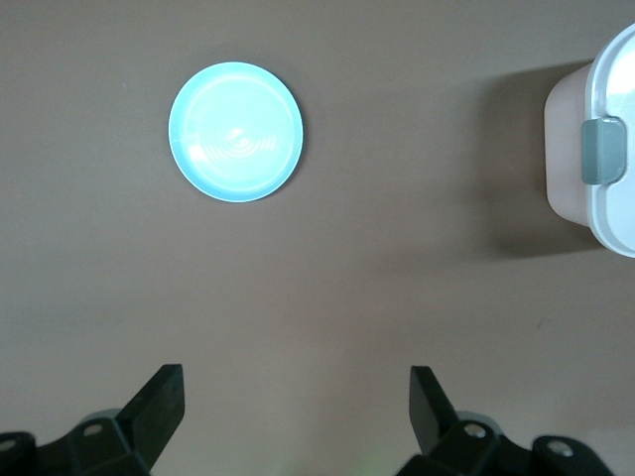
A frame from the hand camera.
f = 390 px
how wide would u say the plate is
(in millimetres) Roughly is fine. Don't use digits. One hundred eighty-five millimetres
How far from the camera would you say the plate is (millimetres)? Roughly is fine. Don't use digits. Five hundred thirty-three millimetres
